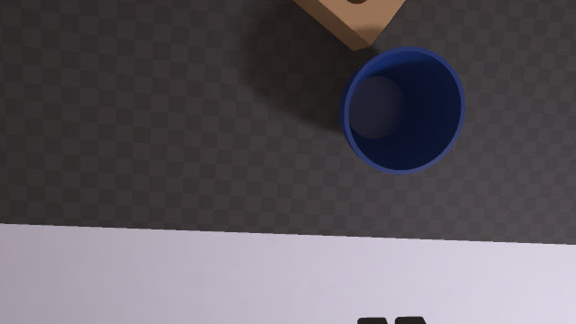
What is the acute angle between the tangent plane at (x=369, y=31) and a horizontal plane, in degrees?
roughly 0°
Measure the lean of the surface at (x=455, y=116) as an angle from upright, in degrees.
roughly 5°
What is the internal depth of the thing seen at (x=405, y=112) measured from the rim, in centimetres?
roughly 5.1 centimetres
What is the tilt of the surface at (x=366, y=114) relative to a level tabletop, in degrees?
roughly 0°
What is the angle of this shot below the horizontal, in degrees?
roughly 76°
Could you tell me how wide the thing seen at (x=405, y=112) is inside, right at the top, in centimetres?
roughly 7.2 centimetres
